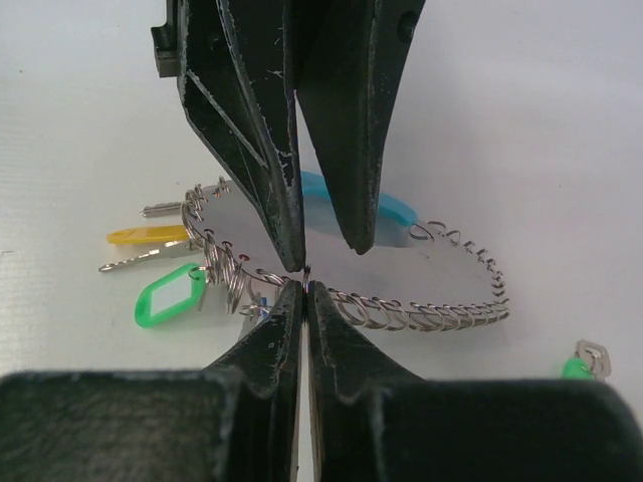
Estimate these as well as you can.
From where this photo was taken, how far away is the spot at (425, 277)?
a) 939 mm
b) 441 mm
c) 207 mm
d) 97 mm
c) 207 mm
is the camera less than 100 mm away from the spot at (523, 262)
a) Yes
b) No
b) No
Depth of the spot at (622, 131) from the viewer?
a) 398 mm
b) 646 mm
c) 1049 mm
a) 398 mm
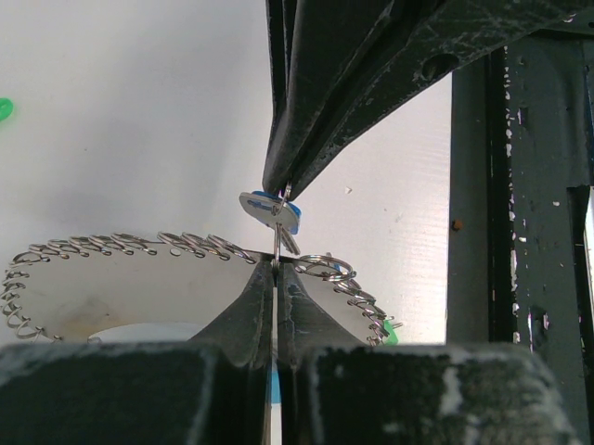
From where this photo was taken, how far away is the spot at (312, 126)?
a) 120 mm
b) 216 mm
a) 120 mm
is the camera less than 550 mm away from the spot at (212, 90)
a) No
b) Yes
b) Yes
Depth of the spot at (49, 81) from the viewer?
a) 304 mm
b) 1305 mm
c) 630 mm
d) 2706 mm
a) 304 mm
